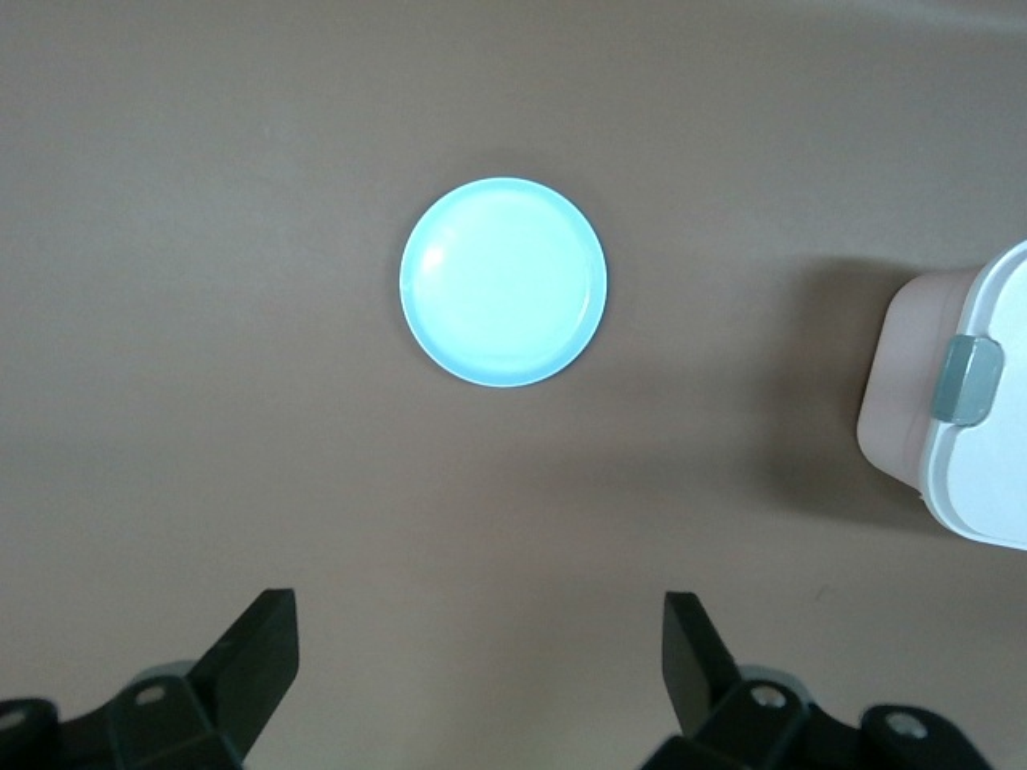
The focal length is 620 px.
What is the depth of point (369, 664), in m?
0.63
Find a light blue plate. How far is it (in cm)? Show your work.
Position in the image: (504, 268)
Edge pixels: (503, 178), (503, 385)
Span in the image = 385 - 178 = 207 px
Actual span: about 18.4 cm
Distance from the camera = focal length * actual span / span in the image = 620 * 18.4 / 207 = 55.1 cm
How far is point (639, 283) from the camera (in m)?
0.58
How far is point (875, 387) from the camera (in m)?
0.58
